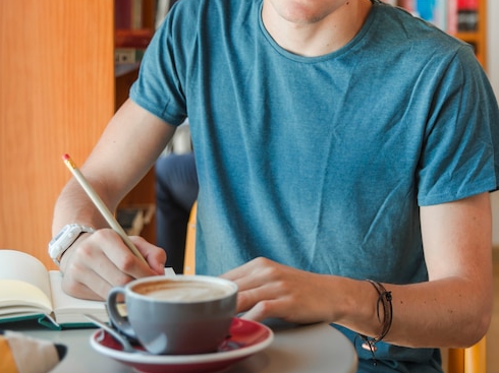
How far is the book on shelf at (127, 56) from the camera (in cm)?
210.4
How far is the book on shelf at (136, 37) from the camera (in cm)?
214.6
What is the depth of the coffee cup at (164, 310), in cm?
72.6
